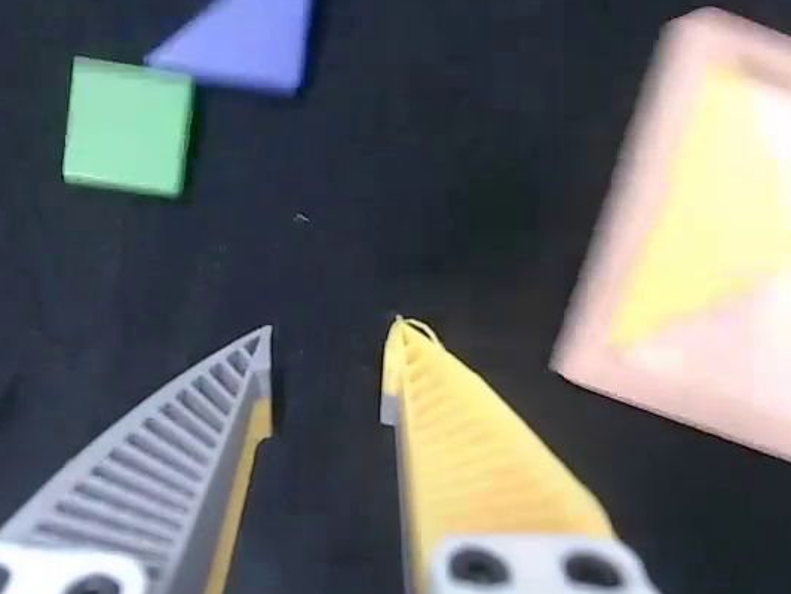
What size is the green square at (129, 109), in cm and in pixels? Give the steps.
Physical size ≈ 3.7 cm
Edges: (121, 189), (134, 65)
Apparent size = √((134 - 121)² + (189 - 65)²) = 125 px
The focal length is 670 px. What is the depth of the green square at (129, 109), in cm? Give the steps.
Distance from the camera = focal length · physical size / apparent size = 670 · 3.7 / 125 = 19.8 cm
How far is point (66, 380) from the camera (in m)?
0.207
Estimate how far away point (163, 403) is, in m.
0.105
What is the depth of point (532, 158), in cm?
20.6
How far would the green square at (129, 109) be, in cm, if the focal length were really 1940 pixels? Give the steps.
Distance from the camera = focal length · physical size / apparent size = 1940 · 3.7 / 125 = 57.4 cm
